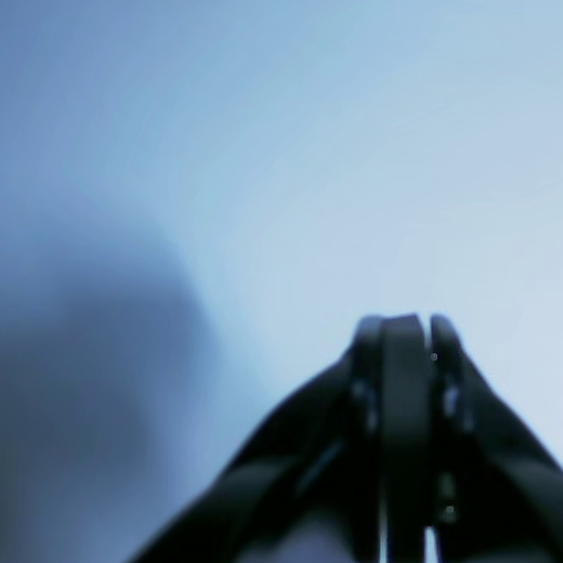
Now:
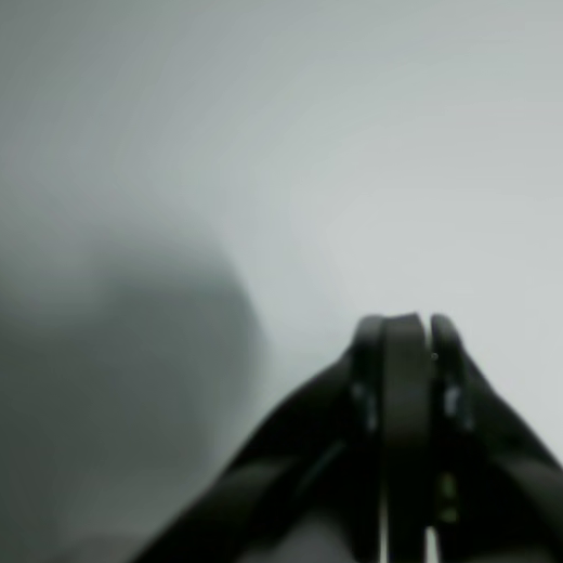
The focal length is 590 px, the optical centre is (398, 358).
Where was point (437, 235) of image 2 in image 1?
[252, 269]
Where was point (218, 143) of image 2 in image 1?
[61, 188]
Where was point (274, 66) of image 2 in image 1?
[114, 119]
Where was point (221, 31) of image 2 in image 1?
[68, 87]
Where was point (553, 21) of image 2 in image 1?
[356, 83]
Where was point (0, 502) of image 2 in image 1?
out of view
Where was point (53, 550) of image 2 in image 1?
out of view
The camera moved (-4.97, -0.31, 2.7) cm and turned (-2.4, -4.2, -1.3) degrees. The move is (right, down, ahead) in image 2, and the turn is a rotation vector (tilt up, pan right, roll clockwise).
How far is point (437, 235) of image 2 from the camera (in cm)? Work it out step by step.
Same point in image 1: (252, 269)
Lens distortion: small
Corrected for the turn = (252, 269) rotated by (2.4, 4.2, 1.3) degrees = (299, 242)
Shift in x = 299 - 437 = -138 px
Pixels from centre = 299 - 398 = -99 px
Depth = (focal length × move right - pixels from centre × move ahead) / shift = (590 × (-4.97) - (-99) × 2.7) / (-138) = (-2932.3 - (-267.3)) / (-138) = -2665 / (-138) = 19.3 cm
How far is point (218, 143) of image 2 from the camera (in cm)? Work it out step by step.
Same point in image 1: (61, 188)
Lens distortion: small
Corrected for the turn = (61, 188) rotated by (2.4, 4.2, 1.3) degrees = (116, 161)
Shift in x = 116 - 218 = -102 px
Pixels from centre = 116 - 398 = -282 px
Depth = (focal length × move right - pixels from centre × move ahead) / shift = (590 × (-4.97) - (-282) × 2.7) / (-102) = (-2932.3 - (-761.4)) / (-102) = -2170.9 / (-102) = 21.3 cm
